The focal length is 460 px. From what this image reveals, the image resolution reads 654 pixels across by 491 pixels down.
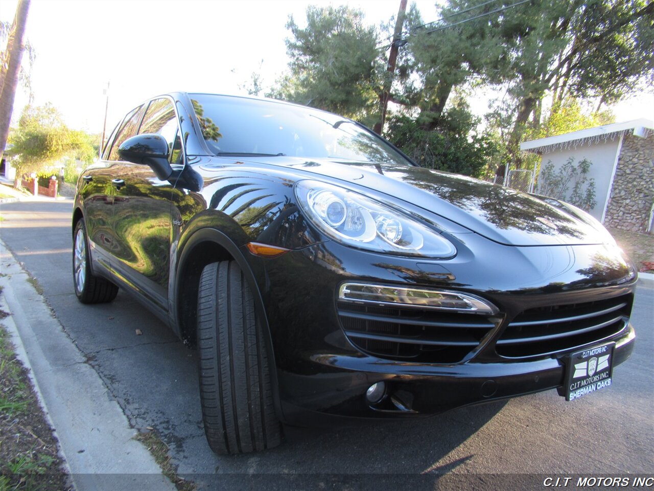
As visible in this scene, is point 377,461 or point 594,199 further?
point 594,199

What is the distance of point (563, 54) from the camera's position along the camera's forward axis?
17.1 m

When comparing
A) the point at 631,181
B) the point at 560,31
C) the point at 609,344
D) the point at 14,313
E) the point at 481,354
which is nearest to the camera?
the point at 481,354

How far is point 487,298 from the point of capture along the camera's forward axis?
147cm

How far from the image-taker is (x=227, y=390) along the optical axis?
1.75 m

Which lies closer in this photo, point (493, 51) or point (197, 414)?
point (197, 414)

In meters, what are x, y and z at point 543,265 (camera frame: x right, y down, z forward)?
(0.77, 0.07, 1.63)

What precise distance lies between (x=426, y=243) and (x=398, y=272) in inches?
7.2

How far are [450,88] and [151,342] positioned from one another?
15.1 metres

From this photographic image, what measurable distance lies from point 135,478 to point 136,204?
5.38 ft

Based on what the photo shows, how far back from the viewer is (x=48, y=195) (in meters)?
24.9

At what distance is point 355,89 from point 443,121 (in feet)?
11.0

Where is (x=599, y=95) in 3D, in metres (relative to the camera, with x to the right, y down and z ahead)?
(10.51, -5.76, 17.73)

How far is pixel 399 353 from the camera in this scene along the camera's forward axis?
149cm

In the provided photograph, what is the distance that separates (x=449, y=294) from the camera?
145 cm

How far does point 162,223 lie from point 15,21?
27.5 ft

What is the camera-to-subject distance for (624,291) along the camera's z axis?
6.20ft

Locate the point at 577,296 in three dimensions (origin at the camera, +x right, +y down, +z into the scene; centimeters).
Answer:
(90, 18, 165)

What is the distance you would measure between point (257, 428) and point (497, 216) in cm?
127

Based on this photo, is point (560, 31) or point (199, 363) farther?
point (560, 31)

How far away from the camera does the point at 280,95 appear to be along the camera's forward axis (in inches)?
797

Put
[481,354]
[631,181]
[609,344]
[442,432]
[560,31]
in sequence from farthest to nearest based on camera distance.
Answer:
[560,31], [631,181], [442,432], [609,344], [481,354]

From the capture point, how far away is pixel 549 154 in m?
15.2
